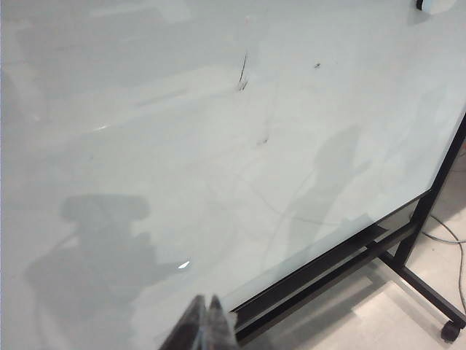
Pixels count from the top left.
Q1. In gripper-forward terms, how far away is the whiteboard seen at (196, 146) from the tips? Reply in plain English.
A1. In the gripper's forward direction, the gap from the tips to the whiteboard seen at (196, 146) measures 28.0 centimeters.

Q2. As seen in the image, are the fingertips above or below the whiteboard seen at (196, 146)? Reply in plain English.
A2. In the image, the fingertips are below the whiteboard seen at (196, 146).

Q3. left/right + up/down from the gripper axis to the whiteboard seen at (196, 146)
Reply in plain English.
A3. To line the gripper up with the whiteboard seen at (196, 146) in its own frame, it should move 4.2 centimeters to the left and 7.3 centimeters down.

